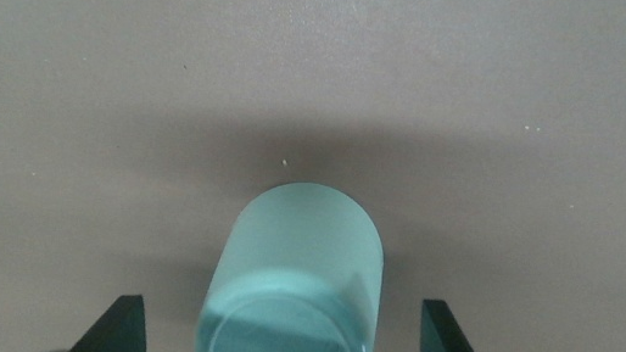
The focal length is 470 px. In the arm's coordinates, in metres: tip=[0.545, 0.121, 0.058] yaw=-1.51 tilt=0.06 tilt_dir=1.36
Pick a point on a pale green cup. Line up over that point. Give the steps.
Pale green cup: at (291, 320)
Going straight down, the gripper lands at: (287, 311)
Error right in the picture ≈ 0.004 m
Error up in the picture ≈ 0.006 m
Picture right, in the arm's axes = (cos(yaw), sin(yaw)) = (cos(-1.51), sin(-1.51)) = (0.061, -0.998)
Picture up, in the arm's axes = (-sin(yaw), cos(yaw)) = (0.998, 0.061)
Move = error right · picture right + error up · picture up = 0.004 · (0.061, -0.998) + 0.006 · (0.998, 0.061) = (0.006, -0.004) m
New position = tip + move = (0.545, 0.121) + (0.006, -0.004) = (0.551, 0.117) m
Length of the move = √(0.006² + (-0.004)²) = 0.007 m
Lined up before moving (within 0.02 m)? 0.007 < 0.02, so yes
